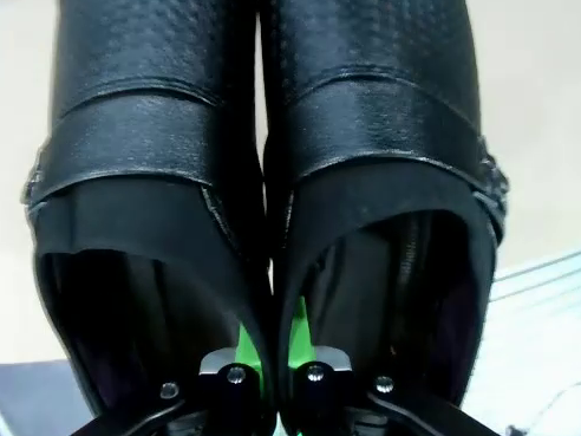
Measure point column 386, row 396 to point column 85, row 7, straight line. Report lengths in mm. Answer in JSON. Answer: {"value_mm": 145}
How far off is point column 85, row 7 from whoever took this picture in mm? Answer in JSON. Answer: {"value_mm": 115}
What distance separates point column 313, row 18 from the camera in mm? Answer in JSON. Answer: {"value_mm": 120}
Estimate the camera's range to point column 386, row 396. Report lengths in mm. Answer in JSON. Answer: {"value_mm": 102}
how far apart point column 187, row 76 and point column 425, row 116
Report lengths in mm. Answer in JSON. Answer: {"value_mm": 67}
